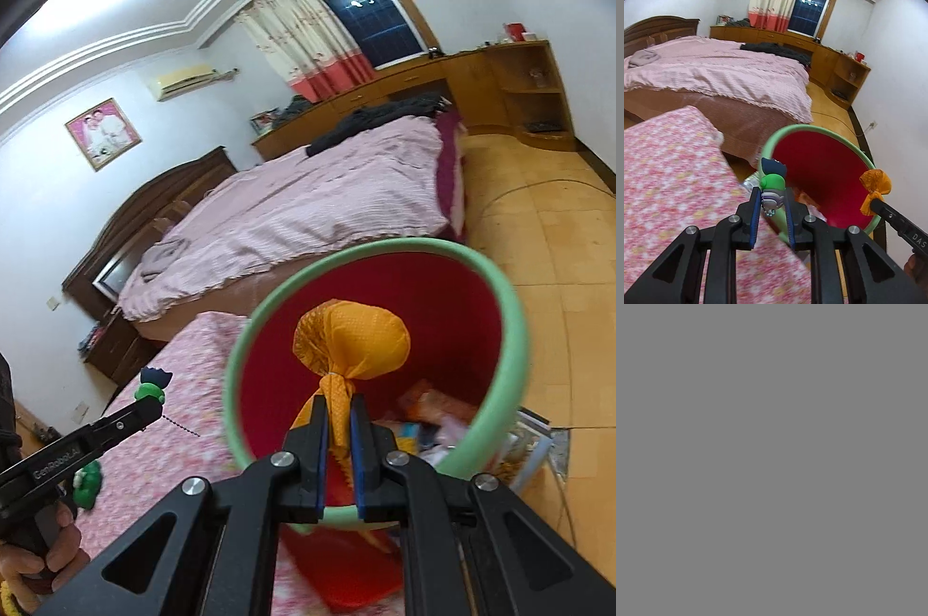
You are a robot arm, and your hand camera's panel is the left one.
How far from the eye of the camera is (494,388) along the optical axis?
11.4cm

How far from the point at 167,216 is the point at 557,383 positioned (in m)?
2.763

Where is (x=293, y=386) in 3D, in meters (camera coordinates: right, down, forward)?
(-0.016, 0.084, 0.304)

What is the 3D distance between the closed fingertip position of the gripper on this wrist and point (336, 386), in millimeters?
20

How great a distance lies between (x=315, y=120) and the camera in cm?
263.6

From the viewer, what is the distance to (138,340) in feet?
5.879

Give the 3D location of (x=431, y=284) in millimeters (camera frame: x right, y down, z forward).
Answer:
(115, -23, 253)

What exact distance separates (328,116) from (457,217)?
2.434m

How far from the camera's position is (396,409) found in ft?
1.197

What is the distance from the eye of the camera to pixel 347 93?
2281 millimetres

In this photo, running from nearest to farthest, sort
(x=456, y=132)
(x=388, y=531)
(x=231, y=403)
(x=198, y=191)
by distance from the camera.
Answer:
(x=231, y=403)
(x=388, y=531)
(x=456, y=132)
(x=198, y=191)

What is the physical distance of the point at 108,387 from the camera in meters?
1.845

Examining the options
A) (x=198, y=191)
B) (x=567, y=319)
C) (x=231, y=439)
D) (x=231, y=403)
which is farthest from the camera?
(x=198, y=191)

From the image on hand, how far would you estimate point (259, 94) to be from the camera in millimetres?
2930

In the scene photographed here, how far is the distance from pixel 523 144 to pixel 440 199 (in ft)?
6.044

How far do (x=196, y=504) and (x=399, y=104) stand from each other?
1656 mm

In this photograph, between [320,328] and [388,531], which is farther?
[388,531]

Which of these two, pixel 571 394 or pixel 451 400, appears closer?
pixel 451 400

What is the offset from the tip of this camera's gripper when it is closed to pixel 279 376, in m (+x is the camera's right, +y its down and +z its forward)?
(-0.044, 0.024, 0.169)

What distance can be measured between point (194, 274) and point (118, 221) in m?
1.558

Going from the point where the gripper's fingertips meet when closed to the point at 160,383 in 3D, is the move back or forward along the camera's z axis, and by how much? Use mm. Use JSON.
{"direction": "forward", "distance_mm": 73}

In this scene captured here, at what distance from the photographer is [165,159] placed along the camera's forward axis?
7.635 feet

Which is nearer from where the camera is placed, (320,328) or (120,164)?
(320,328)

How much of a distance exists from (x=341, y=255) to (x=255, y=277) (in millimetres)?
539

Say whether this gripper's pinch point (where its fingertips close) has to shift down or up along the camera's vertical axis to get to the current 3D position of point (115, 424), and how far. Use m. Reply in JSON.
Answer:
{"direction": "down", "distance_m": 0.024}

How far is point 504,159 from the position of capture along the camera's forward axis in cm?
143.9

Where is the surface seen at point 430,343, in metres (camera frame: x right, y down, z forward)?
(0.140, 0.039, 0.310)
